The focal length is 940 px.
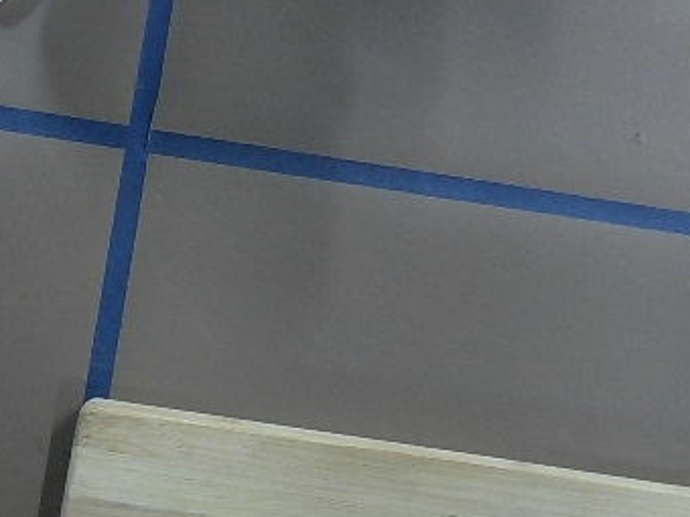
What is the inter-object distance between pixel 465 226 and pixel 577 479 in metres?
0.110

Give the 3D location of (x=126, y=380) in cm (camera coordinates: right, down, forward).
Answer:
(-8.7, 4.9, 37.5)

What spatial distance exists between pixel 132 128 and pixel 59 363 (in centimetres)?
9.9

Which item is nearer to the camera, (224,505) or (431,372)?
(224,505)

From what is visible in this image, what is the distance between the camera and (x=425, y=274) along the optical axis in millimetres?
389

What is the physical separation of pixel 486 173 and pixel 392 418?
0.108 meters

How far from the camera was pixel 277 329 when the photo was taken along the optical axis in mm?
382

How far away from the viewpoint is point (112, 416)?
0.360m

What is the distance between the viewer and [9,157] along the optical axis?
37.5 centimetres

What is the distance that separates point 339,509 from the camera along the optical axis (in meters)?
0.366

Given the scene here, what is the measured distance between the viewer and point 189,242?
38.0 cm

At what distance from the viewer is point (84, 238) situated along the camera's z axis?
1.235 feet

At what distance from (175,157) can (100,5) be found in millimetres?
70

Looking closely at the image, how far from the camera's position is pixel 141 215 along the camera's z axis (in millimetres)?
379

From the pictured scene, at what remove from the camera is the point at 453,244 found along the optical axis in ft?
1.282

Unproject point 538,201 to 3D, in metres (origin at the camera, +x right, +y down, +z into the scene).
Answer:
(0.080, -0.024, 0.395)

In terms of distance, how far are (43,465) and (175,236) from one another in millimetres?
104

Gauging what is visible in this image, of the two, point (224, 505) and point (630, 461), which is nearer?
point (224, 505)

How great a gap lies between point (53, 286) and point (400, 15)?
181mm

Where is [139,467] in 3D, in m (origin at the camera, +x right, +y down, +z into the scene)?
(-0.079, 0.080, 0.360)
